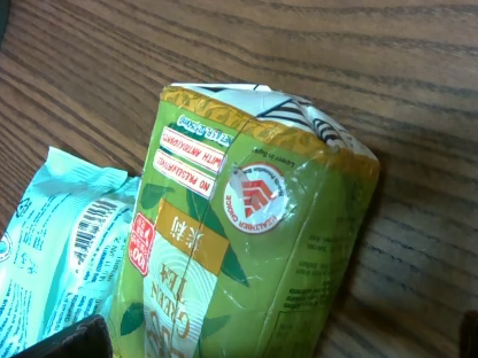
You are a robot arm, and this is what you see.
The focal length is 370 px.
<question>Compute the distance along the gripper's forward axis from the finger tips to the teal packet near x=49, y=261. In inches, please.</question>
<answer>Looks like 1.5 inches.</answer>
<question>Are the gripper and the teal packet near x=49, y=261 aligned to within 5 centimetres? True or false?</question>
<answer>False.</answer>
